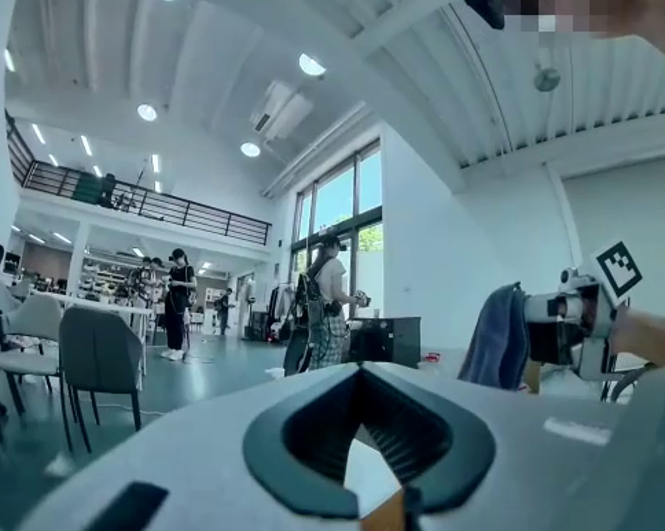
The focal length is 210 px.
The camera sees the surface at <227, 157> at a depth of 5.84 meters.
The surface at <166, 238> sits 4.87 meters from the camera.
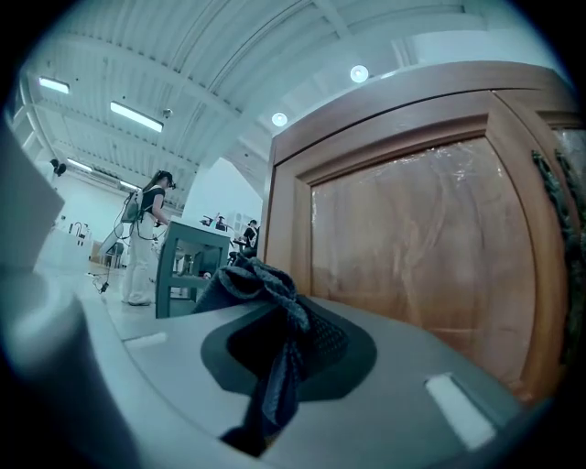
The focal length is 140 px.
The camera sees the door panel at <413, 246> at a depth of 0.07 meters.
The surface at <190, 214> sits 2.53 meters from the camera.
